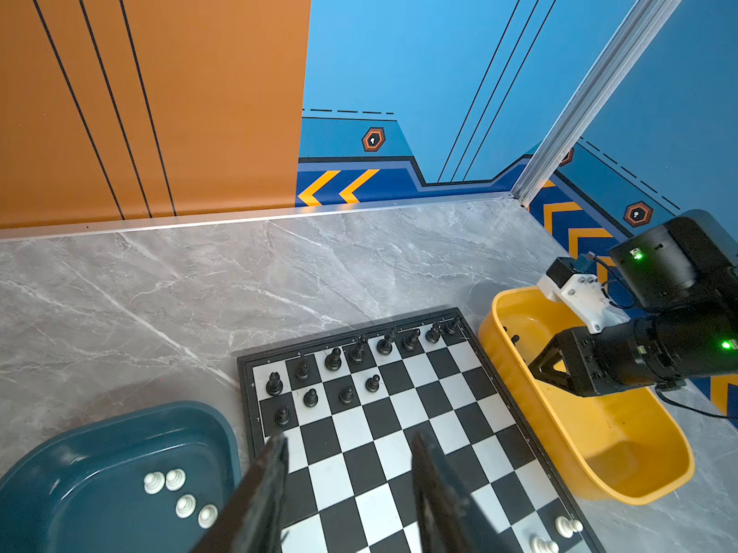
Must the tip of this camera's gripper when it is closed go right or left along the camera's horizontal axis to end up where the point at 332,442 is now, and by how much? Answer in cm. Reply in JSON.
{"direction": "left", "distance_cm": 3.2}

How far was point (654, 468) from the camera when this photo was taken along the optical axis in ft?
1.27

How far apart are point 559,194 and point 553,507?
637 millimetres

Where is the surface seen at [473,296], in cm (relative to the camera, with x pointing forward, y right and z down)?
(53.2, 17.4, 3.1)

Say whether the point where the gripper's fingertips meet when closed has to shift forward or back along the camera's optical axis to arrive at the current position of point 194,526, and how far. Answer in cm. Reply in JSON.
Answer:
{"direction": "forward", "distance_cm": 17.0}

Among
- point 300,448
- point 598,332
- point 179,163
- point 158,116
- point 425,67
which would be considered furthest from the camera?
point 425,67

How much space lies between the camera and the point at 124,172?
1.379 ft

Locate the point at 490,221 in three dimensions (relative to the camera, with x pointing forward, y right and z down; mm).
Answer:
(685, 259, -112)

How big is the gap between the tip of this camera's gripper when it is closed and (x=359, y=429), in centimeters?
26.1

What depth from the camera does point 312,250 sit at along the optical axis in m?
0.50

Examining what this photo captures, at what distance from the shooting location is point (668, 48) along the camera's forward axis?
56.0 centimetres

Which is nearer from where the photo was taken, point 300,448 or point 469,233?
point 300,448

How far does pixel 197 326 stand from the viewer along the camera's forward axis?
0.38 m

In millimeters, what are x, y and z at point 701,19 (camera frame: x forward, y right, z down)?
(522, 530, -384)

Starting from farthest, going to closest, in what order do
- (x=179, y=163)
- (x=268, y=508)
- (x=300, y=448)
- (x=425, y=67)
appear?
(x=425, y=67)
(x=179, y=163)
(x=300, y=448)
(x=268, y=508)

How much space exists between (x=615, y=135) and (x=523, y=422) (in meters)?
0.58

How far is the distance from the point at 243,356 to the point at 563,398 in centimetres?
43.1

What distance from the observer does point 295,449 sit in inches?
12.07

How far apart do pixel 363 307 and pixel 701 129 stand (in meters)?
0.62

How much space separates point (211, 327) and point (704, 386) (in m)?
0.80

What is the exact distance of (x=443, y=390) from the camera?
0.39 m

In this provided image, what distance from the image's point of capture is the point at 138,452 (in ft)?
0.91

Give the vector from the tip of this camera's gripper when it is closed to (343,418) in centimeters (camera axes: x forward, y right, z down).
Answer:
(24.2, -2.2, 9.4)

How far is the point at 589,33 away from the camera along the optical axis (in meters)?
0.57

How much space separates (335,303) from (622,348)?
328mm

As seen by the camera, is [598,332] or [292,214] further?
[292,214]

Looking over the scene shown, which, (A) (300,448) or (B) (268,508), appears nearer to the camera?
(B) (268,508)
